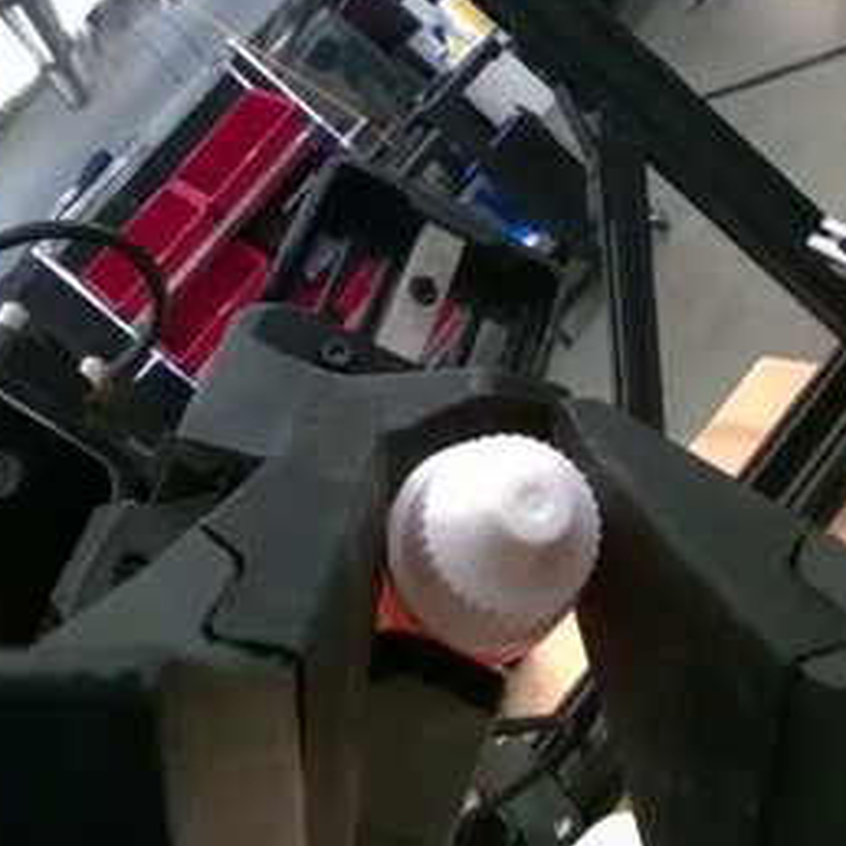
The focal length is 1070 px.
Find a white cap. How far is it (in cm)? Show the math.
Pixel: (490, 526)
Edges: (440, 642), (540, 442)
Size in pixels = √((540 - 440)² + (642 - 442)²) = 224 px
Physical size ≈ 1.9 cm
Distance = focal length × physical size / size in pixels = 1070 × 1.9 / 224 = 9.1 cm
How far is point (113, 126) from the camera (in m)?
4.69
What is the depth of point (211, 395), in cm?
18.2
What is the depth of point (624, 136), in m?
0.55
